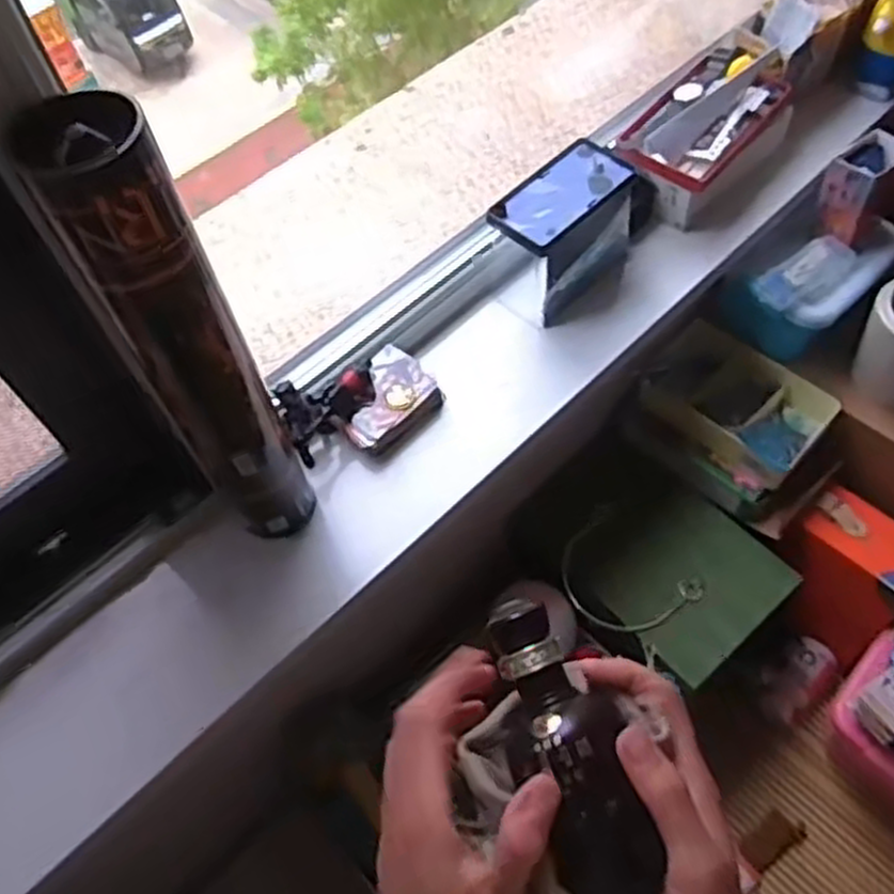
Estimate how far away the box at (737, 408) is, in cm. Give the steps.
Edge pixels: (652, 363), (798, 468)
True span ~ 21.0 cm
Span in the image = sqrt((798 - 652)**2 + (468 - 363)**2) = 180 px
Focal length ~ 840 px
Distance = focal length * true span / span in the image = 840 * 21.0 / 180 = 98.0 cm
